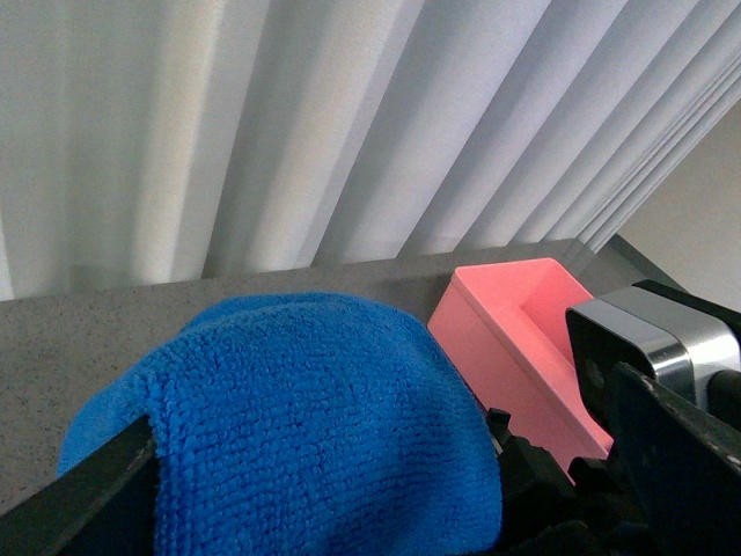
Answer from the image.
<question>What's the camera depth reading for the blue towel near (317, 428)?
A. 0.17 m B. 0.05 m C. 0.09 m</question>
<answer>C.</answer>
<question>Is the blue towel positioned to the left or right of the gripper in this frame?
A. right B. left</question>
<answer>B.</answer>
